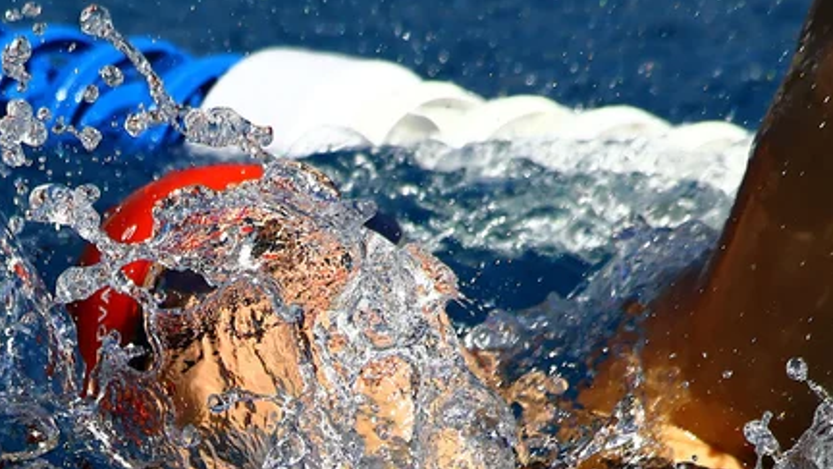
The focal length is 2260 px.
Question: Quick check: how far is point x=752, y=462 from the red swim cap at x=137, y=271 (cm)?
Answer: Looks like 32.0cm.

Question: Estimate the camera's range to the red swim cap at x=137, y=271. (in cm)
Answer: Approximately 112.0cm.

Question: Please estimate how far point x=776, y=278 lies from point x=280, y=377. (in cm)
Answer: That's roughly 24.2cm.

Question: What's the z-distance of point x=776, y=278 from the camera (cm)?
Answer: About 108.1cm.

